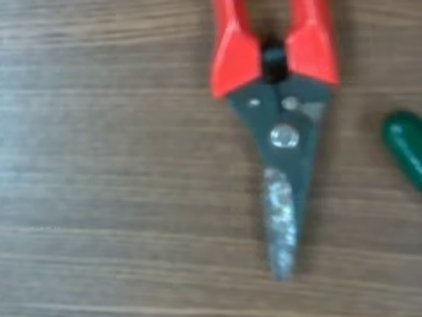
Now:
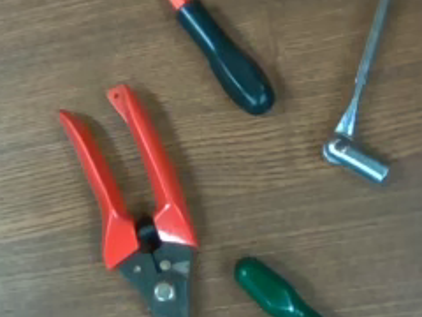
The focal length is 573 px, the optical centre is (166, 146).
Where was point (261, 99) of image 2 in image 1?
out of view
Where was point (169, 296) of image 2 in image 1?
[290, 143]
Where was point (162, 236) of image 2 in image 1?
[293, 66]
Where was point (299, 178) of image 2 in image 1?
out of view
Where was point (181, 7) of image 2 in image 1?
out of view
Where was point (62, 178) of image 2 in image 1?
out of view
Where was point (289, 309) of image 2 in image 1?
out of view
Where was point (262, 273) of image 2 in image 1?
out of view
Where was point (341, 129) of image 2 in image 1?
out of view
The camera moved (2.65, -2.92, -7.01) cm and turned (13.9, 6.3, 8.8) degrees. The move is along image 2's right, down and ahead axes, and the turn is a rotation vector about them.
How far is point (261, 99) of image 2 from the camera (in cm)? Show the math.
In image 1: out of view, so can't triangulate
Depth ≈ 30.7 cm
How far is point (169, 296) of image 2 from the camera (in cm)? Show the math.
In image 1: (290, 143)
Lens distortion: small
Without the rotation = (290, 143) rotated by (-13.9, -6.3, -8.8) degrees = (236, 268)
Shift in x = 236 − 169 = 67 px
Pixels from centre = 236 − 166 = 70 px
Depth = (focal length × move right − pixels from centre × move ahead) / shift = (573 × 2.65 − 70 × (-7.01)) / 67 = (1518.45 − (-490.7)) / 67 = 2009.15 / 67 = 30.0 cm
